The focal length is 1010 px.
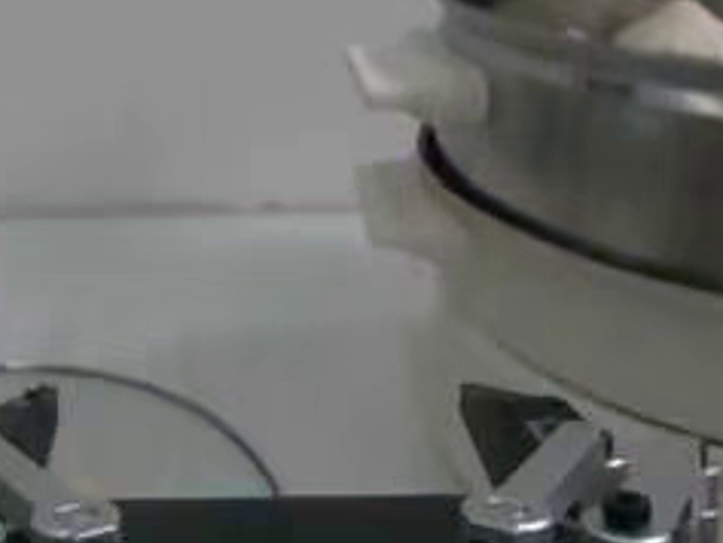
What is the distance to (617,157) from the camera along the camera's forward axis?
0.333 metres

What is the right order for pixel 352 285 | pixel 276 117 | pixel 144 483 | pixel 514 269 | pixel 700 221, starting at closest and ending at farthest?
pixel 700 221
pixel 514 269
pixel 144 483
pixel 352 285
pixel 276 117

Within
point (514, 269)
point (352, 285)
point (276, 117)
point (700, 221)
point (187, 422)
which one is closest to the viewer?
point (700, 221)

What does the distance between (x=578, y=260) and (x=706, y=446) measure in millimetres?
73

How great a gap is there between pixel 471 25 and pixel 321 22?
1.112 feet

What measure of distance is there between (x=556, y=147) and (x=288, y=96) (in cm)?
39.2

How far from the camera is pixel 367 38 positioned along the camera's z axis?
704 millimetres

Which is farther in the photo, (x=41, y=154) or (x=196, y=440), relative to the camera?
(x=41, y=154)

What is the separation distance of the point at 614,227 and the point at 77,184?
480 millimetres

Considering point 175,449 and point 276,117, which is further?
point 276,117

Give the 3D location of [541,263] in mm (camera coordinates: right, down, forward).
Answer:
(62, -3, 368)

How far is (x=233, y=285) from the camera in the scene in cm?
64.4

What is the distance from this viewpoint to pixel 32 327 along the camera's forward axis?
1.906 feet

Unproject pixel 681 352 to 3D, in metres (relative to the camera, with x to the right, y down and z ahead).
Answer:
(0.102, 0.025, 0.349)

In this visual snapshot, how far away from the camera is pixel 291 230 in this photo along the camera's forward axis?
0.720m

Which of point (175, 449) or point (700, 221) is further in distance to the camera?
point (175, 449)

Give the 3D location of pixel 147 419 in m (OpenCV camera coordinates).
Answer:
(-0.108, 0.074, 0.503)

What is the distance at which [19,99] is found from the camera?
68.6 centimetres

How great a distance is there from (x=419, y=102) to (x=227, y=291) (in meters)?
0.289

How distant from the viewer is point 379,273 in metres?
0.668

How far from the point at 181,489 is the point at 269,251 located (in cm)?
25.6

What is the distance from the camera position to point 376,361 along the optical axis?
571mm

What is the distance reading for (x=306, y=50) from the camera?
0.700 m
